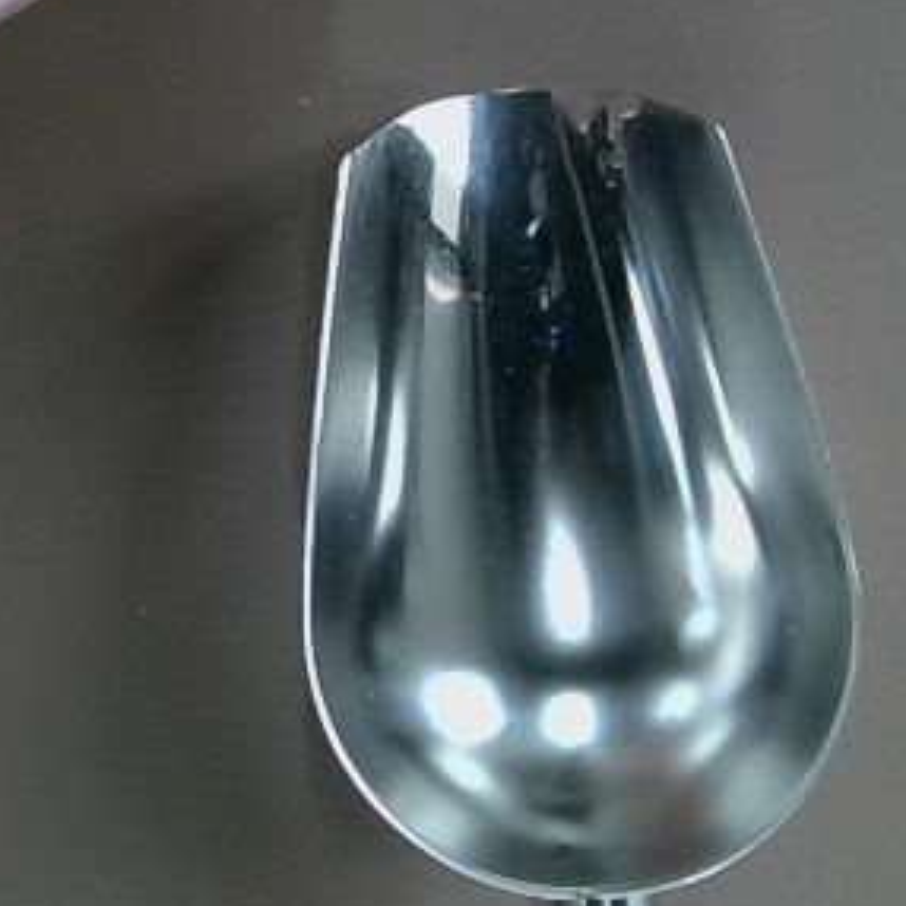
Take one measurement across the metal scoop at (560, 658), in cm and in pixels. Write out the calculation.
Actual size ≈ 9.6 cm
Opposite edges: (308, 658), (853, 658)
Apparent size = 853 - 308 = 545 px
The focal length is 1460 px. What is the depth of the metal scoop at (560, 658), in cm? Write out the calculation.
Distance from the camera = focal length × actual size / apparent size = 1460 × 9.6 / 545 = 25.7 cm
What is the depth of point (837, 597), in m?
0.260
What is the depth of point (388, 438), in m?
0.270
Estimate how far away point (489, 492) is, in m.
0.272
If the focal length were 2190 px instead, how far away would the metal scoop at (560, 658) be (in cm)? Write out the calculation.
Distance from the camera = focal length × actual size / apparent size = 2190 × 9.6 / 545 = 38.6 cm
